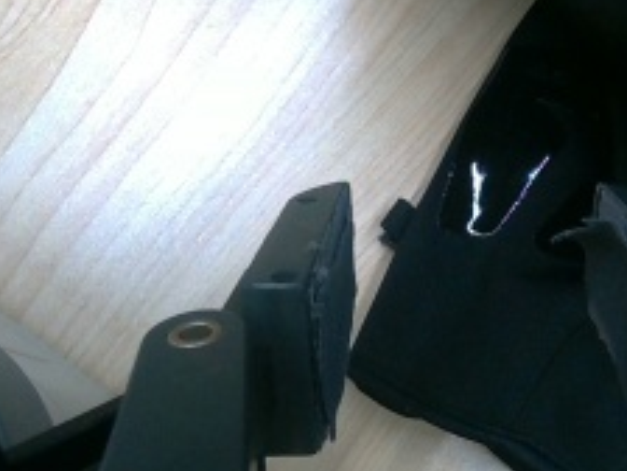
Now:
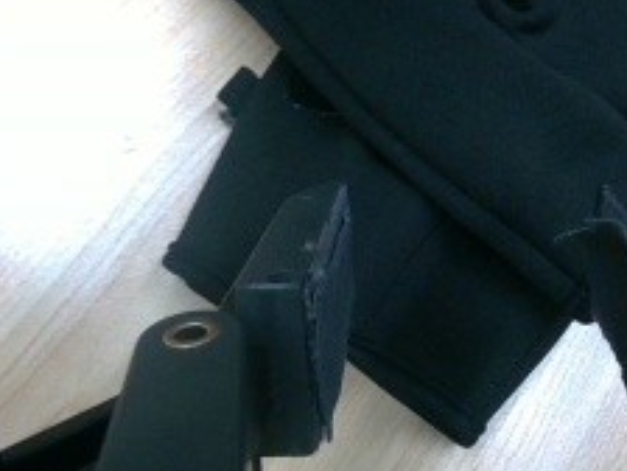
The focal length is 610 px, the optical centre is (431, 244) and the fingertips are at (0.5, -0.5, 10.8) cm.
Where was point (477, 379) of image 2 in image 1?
[605, 465]
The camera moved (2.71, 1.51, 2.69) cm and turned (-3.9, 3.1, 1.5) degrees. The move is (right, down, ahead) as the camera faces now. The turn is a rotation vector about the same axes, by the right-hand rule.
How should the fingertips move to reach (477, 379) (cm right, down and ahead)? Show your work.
Match in image 1: (605, 465)
Lens distortion: small
Corrected for the turn = (605, 465) rotated by (3.9, -3.1, -1.5) degrees = (571, 412)
Shift in x = 571 - 477 = 94 px
Pixels from centre = 571 - 431 = 140 px
Depth = (focal length · move right - pixels from centre · move ahead) / shift = (610 · 2.71 - 140 · 2.69) / 94 = (1653.1 - 376.6) / 94 = 1276.5 / 94 = 13.6 cm
Right of the camera = (x - centre x) · depth / focal length = (477 - 431) · 13.6 / 610 = 1.0 cm
Down from the camera = (y - centre y) · depth / focal length = (379 - 244) · 13.6 / 610 = 3.0 cm
From the fingertips = (right, down, depth) - fingertips = (1.0, 3.0, 13.6) - (0.5, -0.5, 10.8) = (0.5, 3.5, 2.8) cm
Would the fingertips close on that exact spot? no
